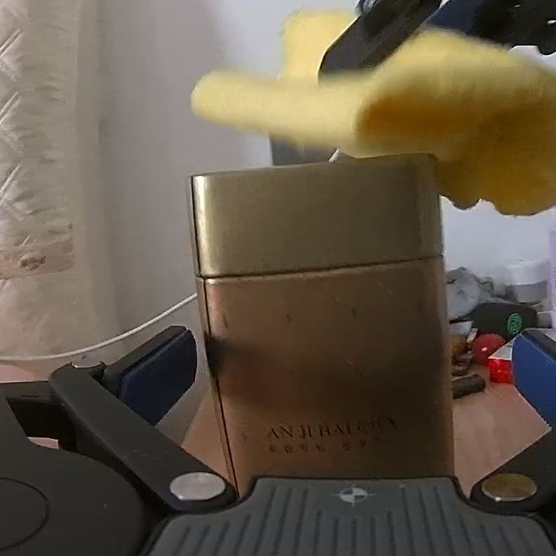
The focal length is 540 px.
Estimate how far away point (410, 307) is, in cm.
12.6
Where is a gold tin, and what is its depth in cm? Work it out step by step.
Location: (325, 321)
Edge pixels: (203, 332), (446, 315)
Size in the image = √((446 − 203)² + (332 − 315)²) = 244 px
Real size ≈ 6.1 cm
Depth = focal length × real size / size in the image = 540 × 6.1 / 244 = 13.5 cm
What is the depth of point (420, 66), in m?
0.160
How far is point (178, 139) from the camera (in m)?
0.567
